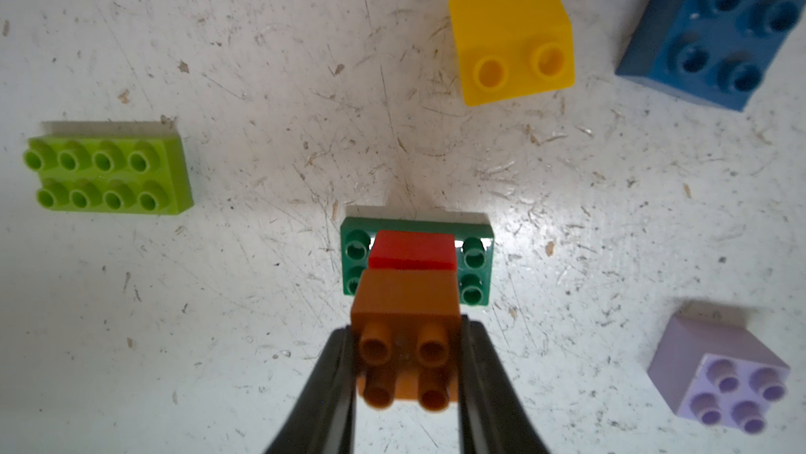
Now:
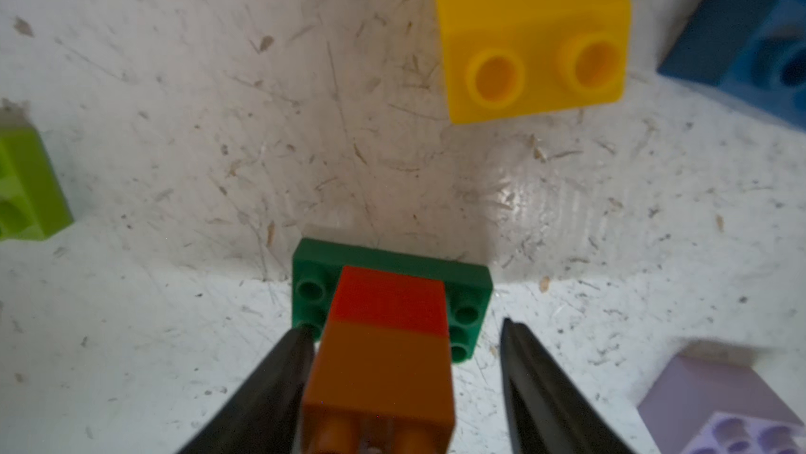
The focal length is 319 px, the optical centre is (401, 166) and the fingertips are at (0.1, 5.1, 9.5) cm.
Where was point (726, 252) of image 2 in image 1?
[698, 216]
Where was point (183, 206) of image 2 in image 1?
[272, 190]
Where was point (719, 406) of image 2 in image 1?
[709, 350]
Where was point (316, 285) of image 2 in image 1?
[359, 246]
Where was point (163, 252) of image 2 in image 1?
[254, 228]
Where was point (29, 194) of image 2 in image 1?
[173, 180]
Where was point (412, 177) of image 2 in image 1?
[441, 161]
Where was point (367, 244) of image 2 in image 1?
[407, 217]
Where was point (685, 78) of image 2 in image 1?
[632, 75]
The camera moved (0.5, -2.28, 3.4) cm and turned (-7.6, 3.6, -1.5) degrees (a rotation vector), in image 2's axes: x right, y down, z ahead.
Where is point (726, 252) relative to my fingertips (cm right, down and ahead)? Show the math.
Match in image 1: (698, 216)
Lens distortion: small
With the camera's turn undone = (698, 216) rotated by (7.6, -3.6, 1.5) degrees = (658, 179)
Parallax in y = 179 − 252 = -73 px
Pixels from centre = 179 − 166 = 13 px
Depth = (focal length × move down − pixels from centre × move ahead) ÷ parallax = (319 × (-2.28) − 13 × 3.4) ÷ (-73) = (-727.32 − 44.2) ÷ (-73) = -771.52 ÷ (-73) = 10.6 cm
Right of the camera ≈ 10.8 cm
Down from the camera ≈ 2.7 cm
Offset = (right, down, depth) − fingertips = (10.8, 2.7, 10.6) − (0.1, 5.1, 9.5) = (10.7, -2.4, 1.1) cm
Between the fingers? no
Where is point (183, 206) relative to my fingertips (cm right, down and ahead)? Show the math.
Match in image 1: (272, 190)
Lens distortion: small
With the camera's turn undone = (272, 190) rotated by (7.6, -3.6, 1.5) degrees = (248, 144)
Parallax in x = 248 − 183 = 65 px
Pixels from centre = 248 − 401 = -153 px
Depth = (focal length × move right − pixels from centre × move ahead) ÷ parallax = (319 × 0.5 − (-153) × 3.4) ÷ 65 = (159.5 − (-520.2)) ÷ 65 = 679.7 ÷ 65 = 10.5 cm
Right of the camera = (x − centre x) × depth ÷ focal length = (183 − 401) × 10.5 ÷ 319 = -7.2 cm
Down from the camera = (y − centre y) × depth ÷ focal length = (206 − 166) × 10.5 ÷ 319 = 1.3 cm
Offset = (right, down, depth) − fingertips = (-7.2, 1.3, 10.5) − (0.1, 5.1, 9.5) = (-7.3, -3.8, 1.0) cm
Between the fingers? no
